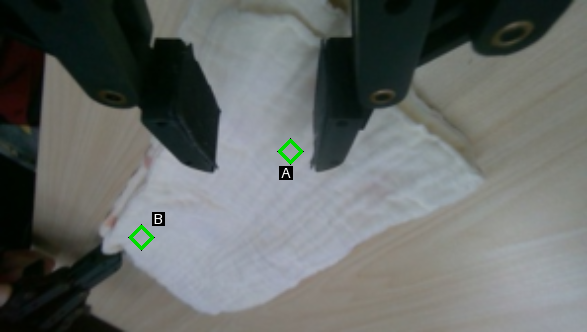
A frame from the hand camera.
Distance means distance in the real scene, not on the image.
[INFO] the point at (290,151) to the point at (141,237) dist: 172 millimetres.
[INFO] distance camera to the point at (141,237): 253 millimetres.
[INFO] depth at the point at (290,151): 159 millimetres.
